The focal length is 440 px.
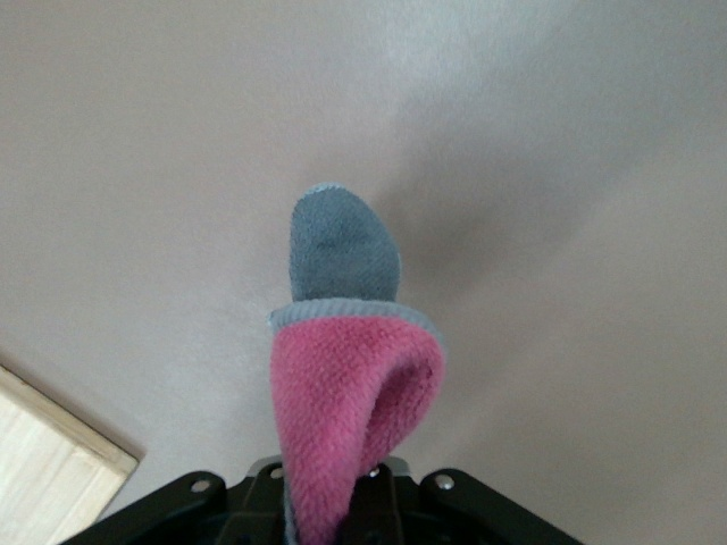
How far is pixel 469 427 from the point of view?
0.28m

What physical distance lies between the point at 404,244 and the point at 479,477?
0.549 feet

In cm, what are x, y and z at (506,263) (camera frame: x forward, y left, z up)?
(24.3, -7.7, 0.6)

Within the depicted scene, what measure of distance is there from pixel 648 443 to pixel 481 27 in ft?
0.84

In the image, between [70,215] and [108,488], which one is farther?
[108,488]

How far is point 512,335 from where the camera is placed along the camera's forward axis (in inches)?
10.07

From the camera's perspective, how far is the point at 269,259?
0.26 metres

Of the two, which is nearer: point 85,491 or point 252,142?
point 252,142

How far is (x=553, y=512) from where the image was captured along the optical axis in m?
0.29

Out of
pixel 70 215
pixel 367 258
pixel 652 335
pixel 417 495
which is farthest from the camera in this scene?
pixel 70 215

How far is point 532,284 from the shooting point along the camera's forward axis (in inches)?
9.62

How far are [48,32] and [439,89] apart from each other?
0.21m

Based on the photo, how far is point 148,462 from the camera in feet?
1.08

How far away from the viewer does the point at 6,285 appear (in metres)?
0.29

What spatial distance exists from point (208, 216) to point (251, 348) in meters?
0.09

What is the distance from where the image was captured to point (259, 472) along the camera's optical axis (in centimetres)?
11.8

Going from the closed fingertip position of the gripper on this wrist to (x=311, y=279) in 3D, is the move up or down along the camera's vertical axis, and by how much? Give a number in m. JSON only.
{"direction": "up", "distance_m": 0.058}

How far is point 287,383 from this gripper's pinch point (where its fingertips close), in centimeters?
6.2

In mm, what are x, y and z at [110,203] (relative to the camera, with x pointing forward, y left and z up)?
(263, 154, 43)

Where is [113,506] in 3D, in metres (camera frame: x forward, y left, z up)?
(0.347, 0.202, -0.185)

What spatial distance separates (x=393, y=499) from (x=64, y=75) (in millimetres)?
276

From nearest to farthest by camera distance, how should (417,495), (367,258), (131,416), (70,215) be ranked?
1. (417,495)
2. (367,258)
3. (70,215)
4. (131,416)

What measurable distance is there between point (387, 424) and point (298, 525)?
3.4cm

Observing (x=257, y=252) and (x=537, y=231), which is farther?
(x=257, y=252)

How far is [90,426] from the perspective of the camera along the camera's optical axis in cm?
32.5

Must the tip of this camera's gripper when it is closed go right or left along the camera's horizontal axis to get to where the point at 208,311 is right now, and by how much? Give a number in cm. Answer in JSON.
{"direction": "left", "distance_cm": 8.9}

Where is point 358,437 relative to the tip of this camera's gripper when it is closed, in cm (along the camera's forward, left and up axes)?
(-5.7, -0.9, 2.0)
